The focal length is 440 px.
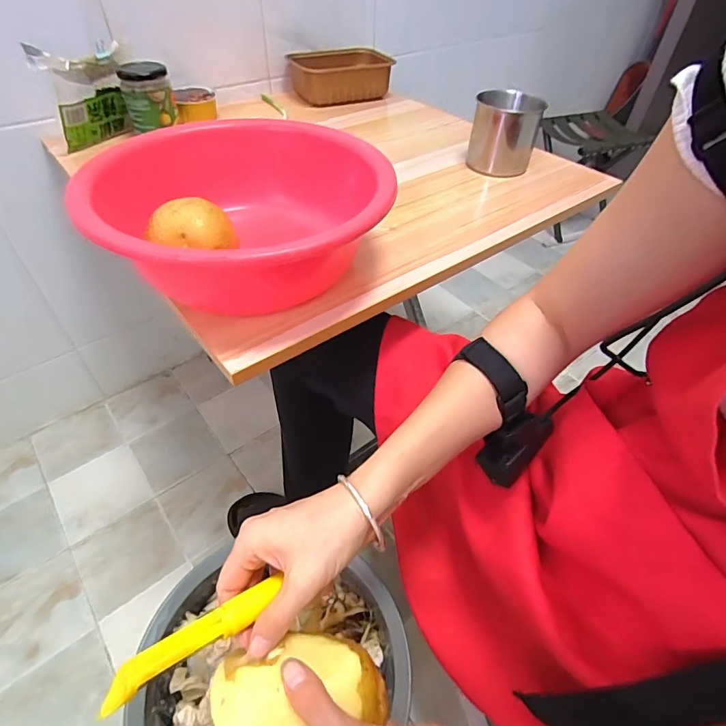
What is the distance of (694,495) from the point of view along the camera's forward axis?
300 millimetres

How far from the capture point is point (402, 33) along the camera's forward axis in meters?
1.23

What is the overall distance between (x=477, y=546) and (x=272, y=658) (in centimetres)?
19.9

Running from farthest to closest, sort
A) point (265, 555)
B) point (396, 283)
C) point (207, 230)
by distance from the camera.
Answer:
point (396, 283) > point (207, 230) > point (265, 555)

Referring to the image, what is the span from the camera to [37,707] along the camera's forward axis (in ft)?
2.12

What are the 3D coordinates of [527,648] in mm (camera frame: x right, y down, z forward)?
(132, 230, 357)

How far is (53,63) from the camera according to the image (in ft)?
1.87

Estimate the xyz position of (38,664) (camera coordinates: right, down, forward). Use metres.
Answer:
(-0.498, 0.463, 0.681)

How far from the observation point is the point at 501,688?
370 millimetres

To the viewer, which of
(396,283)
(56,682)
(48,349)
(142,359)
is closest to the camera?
(396,283)

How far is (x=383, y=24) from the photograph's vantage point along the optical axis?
3.883 ft

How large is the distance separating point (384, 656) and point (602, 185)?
66.1cm

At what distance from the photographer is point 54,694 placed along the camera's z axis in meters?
0.66

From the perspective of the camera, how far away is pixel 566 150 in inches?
52.73

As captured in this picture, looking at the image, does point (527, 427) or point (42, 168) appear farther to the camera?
point (42, 168)

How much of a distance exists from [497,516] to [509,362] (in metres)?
0.14

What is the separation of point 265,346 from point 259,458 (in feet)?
2.05

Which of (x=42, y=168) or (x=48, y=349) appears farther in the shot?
(x=48, y=349)

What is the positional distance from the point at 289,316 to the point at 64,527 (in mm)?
731

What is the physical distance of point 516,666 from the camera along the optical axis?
0.36m

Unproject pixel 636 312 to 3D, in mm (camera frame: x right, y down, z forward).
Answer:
(197, -36, 318)

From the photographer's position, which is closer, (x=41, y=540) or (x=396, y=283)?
(x=396, y=283)

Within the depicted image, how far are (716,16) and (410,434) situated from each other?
222.7 centimetres
